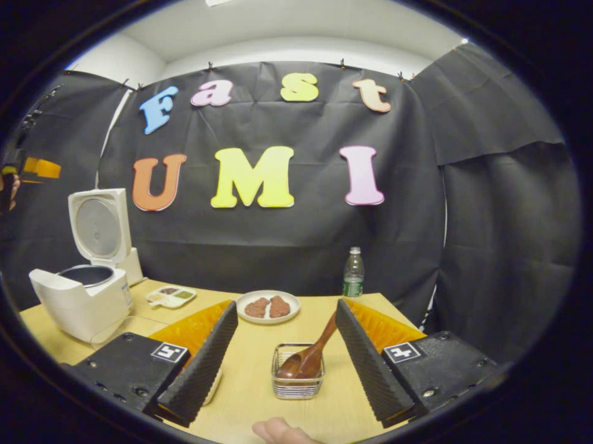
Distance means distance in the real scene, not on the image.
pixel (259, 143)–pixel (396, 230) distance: 76.5 cm
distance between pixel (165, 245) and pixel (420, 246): 121.0 cm
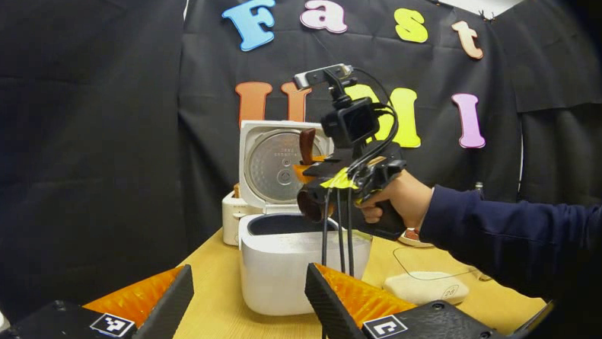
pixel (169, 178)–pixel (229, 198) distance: 38.3 cm
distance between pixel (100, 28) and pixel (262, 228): 92.0 cm
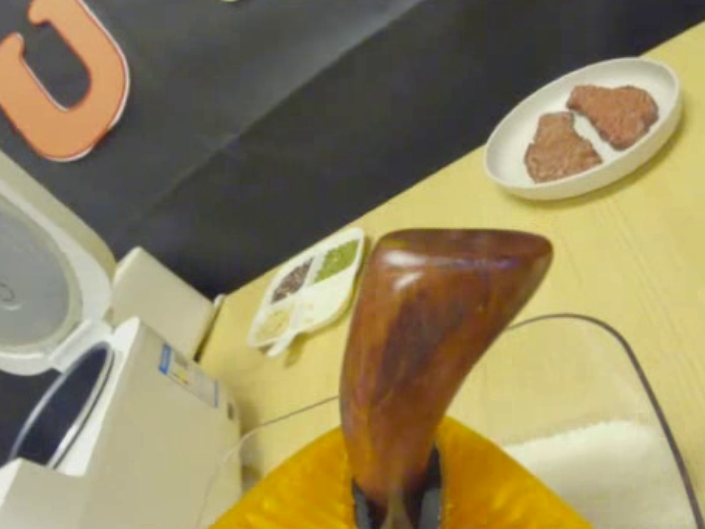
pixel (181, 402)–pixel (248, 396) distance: 16.3 cm
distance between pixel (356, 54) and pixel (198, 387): 49.8 cm
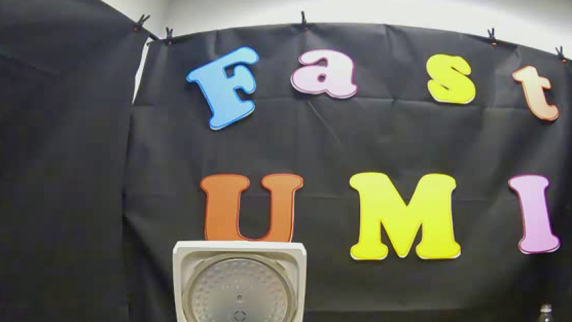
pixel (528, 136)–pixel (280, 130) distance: 92.2 cm
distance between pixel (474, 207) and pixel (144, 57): 142.6 cm
